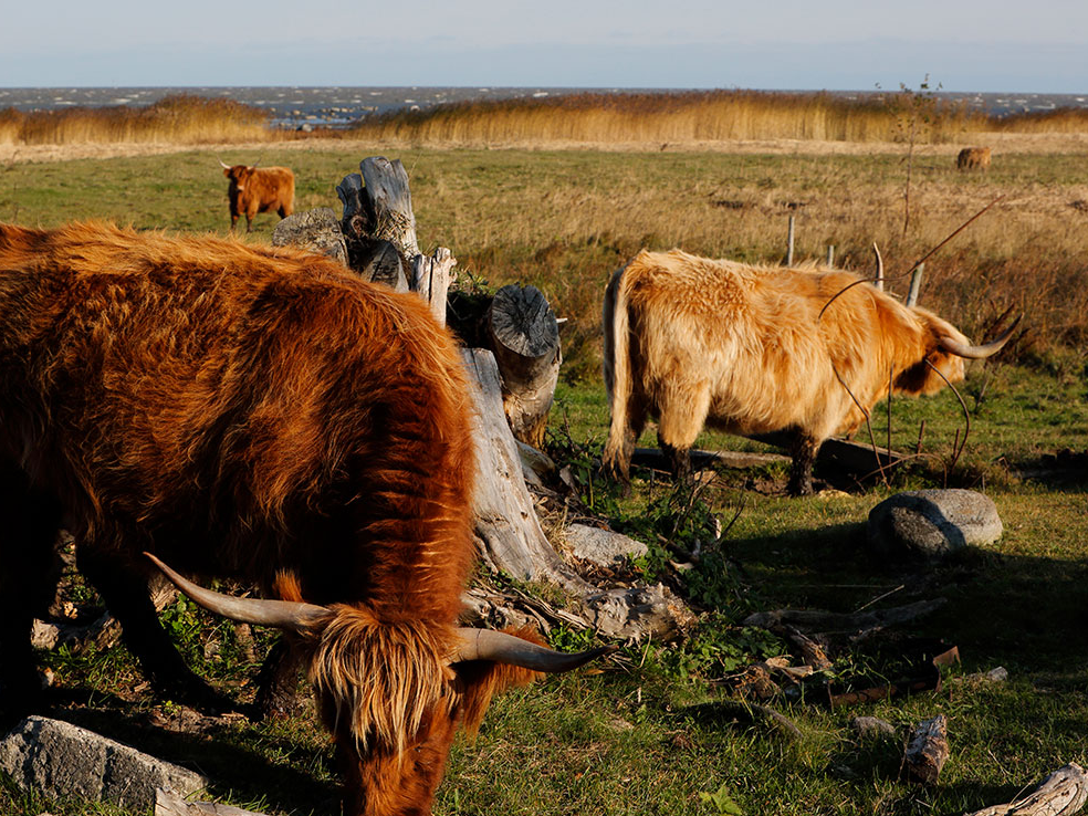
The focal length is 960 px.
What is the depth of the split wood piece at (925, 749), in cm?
378.3
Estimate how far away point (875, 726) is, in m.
4.18
